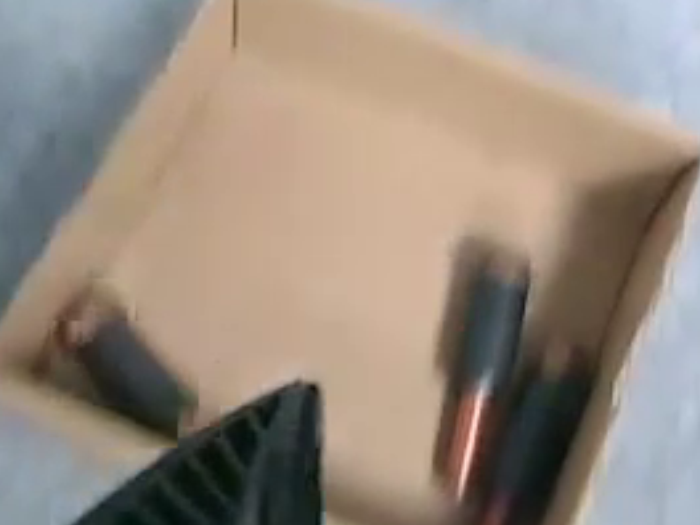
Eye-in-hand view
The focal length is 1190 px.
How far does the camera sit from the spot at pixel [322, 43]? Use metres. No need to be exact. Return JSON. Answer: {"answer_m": 0.37}
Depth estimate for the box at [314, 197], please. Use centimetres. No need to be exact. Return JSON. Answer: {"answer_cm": 38}
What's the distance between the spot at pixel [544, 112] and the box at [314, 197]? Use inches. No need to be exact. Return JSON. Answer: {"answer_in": 3}
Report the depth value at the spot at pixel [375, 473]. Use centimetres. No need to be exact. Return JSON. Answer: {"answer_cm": 35}
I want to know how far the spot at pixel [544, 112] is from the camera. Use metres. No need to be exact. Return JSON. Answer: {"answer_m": 0.36}
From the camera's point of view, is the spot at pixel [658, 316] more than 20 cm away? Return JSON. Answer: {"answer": true}
